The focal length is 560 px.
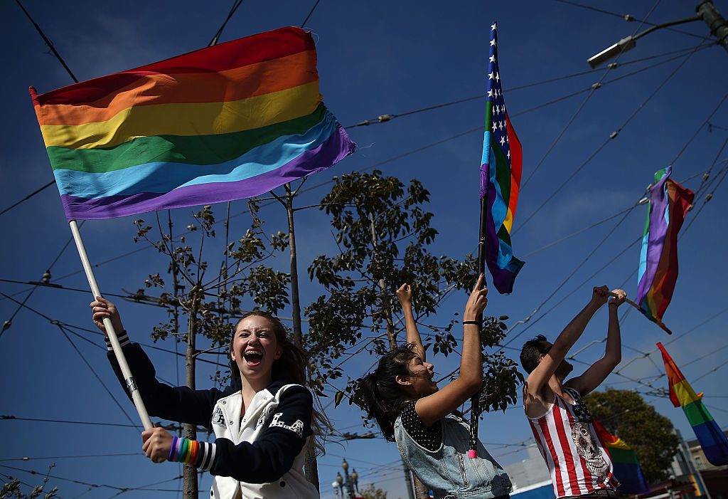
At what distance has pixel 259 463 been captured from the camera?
2.13 metres

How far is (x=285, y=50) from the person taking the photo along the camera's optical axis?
4766mm

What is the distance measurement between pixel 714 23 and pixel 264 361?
6.79 meters

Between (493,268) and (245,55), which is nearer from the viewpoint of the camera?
(493,268)

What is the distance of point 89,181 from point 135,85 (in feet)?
2.91

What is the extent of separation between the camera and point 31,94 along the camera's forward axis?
382 cm

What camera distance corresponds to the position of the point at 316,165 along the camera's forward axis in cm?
437

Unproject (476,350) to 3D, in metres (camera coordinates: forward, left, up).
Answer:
(2.74, -0.55, -0.49)

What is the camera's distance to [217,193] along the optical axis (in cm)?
392

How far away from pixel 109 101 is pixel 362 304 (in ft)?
16.6

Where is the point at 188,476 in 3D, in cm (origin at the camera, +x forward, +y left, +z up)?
(890, 279, -361)

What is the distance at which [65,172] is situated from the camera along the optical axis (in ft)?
11.7

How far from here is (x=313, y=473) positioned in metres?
6.73

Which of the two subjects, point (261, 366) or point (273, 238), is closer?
point (261, 366)

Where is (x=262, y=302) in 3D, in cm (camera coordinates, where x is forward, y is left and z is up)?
(933, 169, -88)

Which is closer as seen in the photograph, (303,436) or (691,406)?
(303,436)

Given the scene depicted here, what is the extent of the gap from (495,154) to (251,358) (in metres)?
2.36

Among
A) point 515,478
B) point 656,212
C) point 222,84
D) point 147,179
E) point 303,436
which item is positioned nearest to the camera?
point 303,436

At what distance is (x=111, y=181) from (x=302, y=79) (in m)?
1.85

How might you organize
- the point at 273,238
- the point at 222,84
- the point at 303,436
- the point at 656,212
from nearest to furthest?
1. the point at 303,436
2. the point at 222,84
3. the point at 656,212
4. the point at 273,238

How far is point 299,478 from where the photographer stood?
249 centimetres

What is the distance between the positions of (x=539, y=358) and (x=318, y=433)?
1714mm

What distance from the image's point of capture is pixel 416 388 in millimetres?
3090
